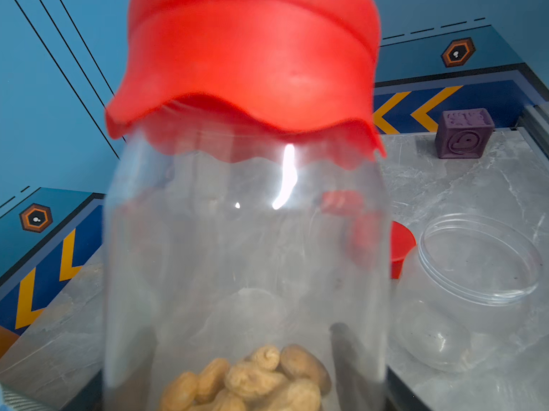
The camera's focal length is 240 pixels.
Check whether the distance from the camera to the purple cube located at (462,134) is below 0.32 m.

no

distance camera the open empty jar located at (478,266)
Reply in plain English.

It's about 0.182 m away.

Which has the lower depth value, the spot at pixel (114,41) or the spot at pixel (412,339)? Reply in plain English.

Should be the spot at pixel (412,339).

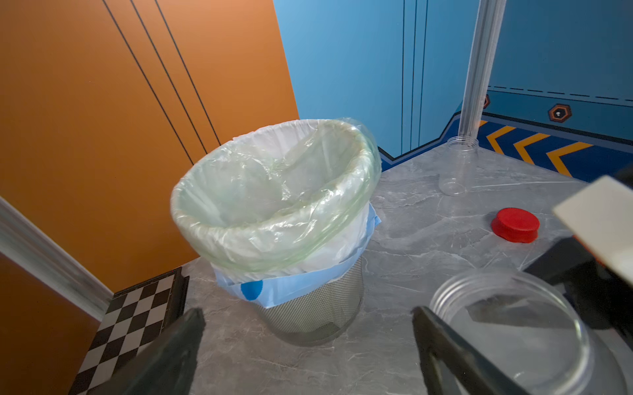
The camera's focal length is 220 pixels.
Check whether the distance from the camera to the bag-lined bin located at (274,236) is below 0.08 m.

no

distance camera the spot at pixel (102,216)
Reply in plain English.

It's about 0.490 m away.

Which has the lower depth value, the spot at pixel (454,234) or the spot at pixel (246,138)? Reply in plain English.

Should be the spot at pixel (246,138).

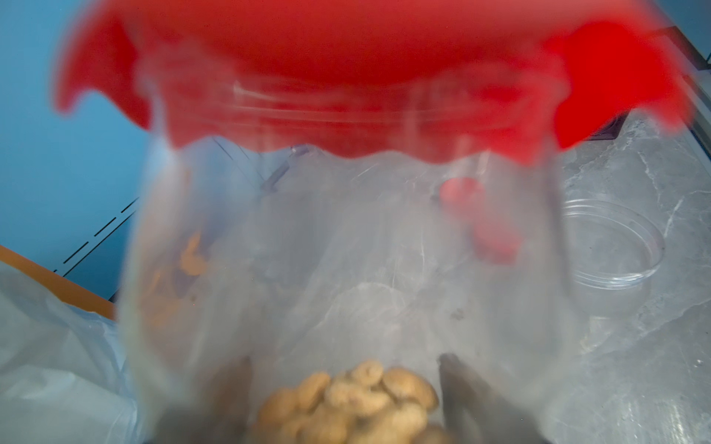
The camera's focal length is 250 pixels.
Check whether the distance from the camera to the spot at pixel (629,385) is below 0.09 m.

no

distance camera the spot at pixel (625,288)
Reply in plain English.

It's about 0.251 m away.

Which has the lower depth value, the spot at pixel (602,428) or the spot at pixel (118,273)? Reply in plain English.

Should be the spot at pixel (602,428).

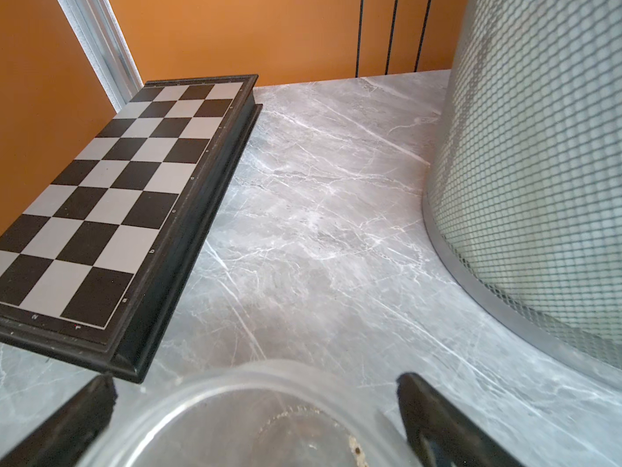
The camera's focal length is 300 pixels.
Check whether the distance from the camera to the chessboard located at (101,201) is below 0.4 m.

yes

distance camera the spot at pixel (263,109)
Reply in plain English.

It's about 0.366 m away.

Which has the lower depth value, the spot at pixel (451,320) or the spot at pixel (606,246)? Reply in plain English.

Should be the spot at pixel (606,246).

